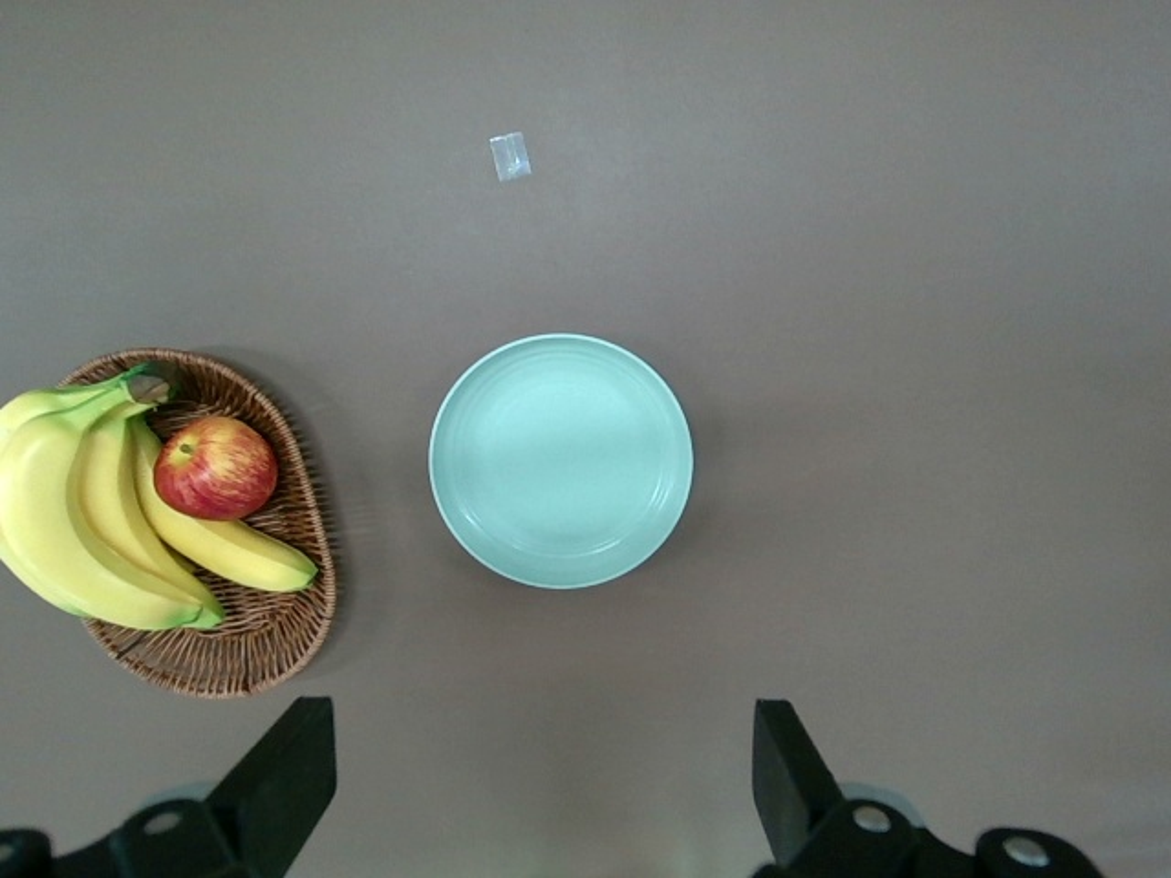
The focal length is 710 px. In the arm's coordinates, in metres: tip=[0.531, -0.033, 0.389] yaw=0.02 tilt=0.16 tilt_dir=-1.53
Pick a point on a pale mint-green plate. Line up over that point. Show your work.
Pale mint-green plate: pixel (558, 438)
Where the gripper would land: (575, 403)
Offset right in the picture ≈ -0.014 m
Offset up in the picture ≈ -0.028 m
Picture right, in the arm's axes = (cos(yaw), sin(yaw)) = (cos(0.02), sin(0.02)) = (1.000, 0.020)
Picture up, in the arm's axes = (-sin(yaw), cos(yaw)) = (-0.020, 1.000)
Move = offset right × picture right + offset up × picture up = -0.014 × (1.000, 0.020) + (-0.028) × (-0.020, 1.000) = (-0.013, -0.028) m
Goal = tip + move = (0.531, -0.033) + (-0.013, -0.028) = (0.518, -0.061) m
Length of the move = √((-0.013)² + (-0.028)²) = 0.031 m
Lined up already (within 0.02 m)? 0.031 ≥ 0.02, so no
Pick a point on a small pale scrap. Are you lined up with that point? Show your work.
Small pale scrap: pixel (509, 154)
Where the gripper would land: (575, 403)
Offset right in the picture ≈ -0.044 m
Offset up in the picture ≈ 0.180 m
Picture right, in the arm's axes = (cos(yaw), sin(yaw)) = (cos(0.02), sin(0.02)) = (1.000, 0.020)
Picture up, in the arm's axes = (-sin(yaw), cos(yaw)) = (-0.020, 1.000)
Move = offset right × picture right + offset up × picture up = -0.044 × (1.000, 0.020) + 0.180 × (-0.020, 1.000) = (-0.048, 0.179) m
Goal = tip + move = (0.531, -0.033) + (-0.048, 0.179) = (0.483, 0.146) m
Length of the move = √((-0.048)² + 0.179²) = 0.185 m
Lined up (within 0.02 m)? 0.185 ≥ 0.02, so no
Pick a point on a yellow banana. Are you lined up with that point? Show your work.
Yellow banana: pixel (233, 549)
Where the gripper would land: (575, 403)
Offset right in the picture ≈ -0.253 m
Offset up in the picture ≈ -0.096 m
Picture right, in the arm's axes = (cos(yaw), sin(yaw)) = (cos(0.02), sin(0.02)) = (1.000, 0.020)
Picture up, in the arm's axes = (-sin(yaw), cos(yaw)) = (-0.020, 1.000)
Move = offset right × picture right + offset up × picture up = -0.253 × (1.000, 0.020) + (-0.096) × (-0.020, 1.000) = (-0.251, -0.101) m
Goal = tip + move = (0.531, -0.033) + (-0.251, -0.101) = (0.280, -0.134) m
Length of the move = √((-0.251)² + (-0.101)²) = 0.271 m
Lined up (within 0.02 m)? 0.271 ≥ 0.02, so no
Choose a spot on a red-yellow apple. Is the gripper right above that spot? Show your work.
Red-yellow apple: pixel (216, 465)
Where the gripper would land: (575, 403)
Offset right in the picture ≈ -0.245 m
Offset up in the picture ≈ -0.026 m
Picture right, in the arm's axes = (cos(yaw), sin(yaw)) = (cos(0.02), sin(0.02)) = (1.000, 0.020)
Picture up, in the arm's axes = (-sin(yaw), cos(yaw)) = (-0.020, 1.000)
Move = offset right × picture right + offset up × picture up = -0.245 × (1.000, 0.020) + (-0.026) × (-0.020, 1.000) = (-0.244, -0.031) m
Goal = tip + move = (0.531, -0.033) + (-0.244, -0.031) = (0.287, -0.064) m
Length of the move = √((-0.244)² + (-0.031)²) = 0.246 m
Lined up (within 0.02 m)? 0.246 ≥ 0.02, so no
